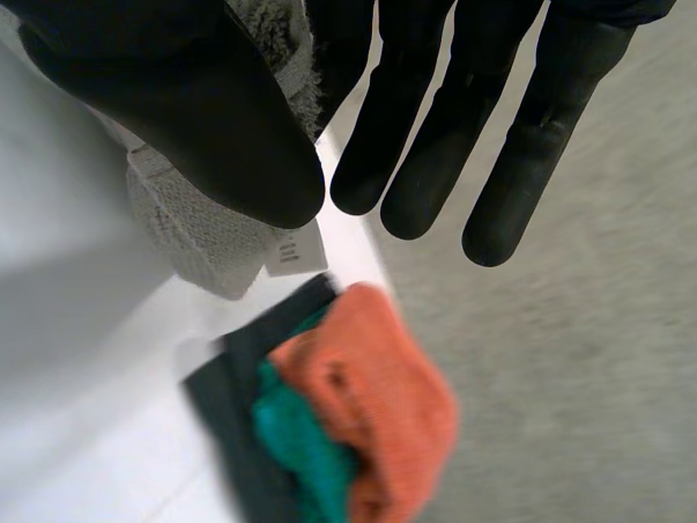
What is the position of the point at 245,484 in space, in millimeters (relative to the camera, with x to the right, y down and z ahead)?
(-84, 181, 374)

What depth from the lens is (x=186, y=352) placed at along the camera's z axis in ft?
1.274

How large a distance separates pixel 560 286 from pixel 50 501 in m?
0.647

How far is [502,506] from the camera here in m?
0.825

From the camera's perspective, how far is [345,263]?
672 millimetres

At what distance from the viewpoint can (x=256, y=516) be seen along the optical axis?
0.377 meters

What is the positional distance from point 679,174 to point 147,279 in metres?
0.639

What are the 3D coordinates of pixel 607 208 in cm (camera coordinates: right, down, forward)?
(35.8, -7.3, 62.3)

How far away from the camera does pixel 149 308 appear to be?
0.371 meters

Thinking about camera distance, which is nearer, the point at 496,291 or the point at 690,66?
the point at 690,66

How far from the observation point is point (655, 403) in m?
0.668

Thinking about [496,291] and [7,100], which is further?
[496,291]

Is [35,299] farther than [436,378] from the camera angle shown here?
No

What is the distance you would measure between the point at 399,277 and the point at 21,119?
1.892ft

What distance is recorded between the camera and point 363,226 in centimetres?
77.1

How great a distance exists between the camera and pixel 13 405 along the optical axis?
0.274 metres

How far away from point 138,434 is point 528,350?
0.589 meters

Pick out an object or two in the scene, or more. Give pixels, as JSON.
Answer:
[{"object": "small white label", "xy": [295, 252]}]
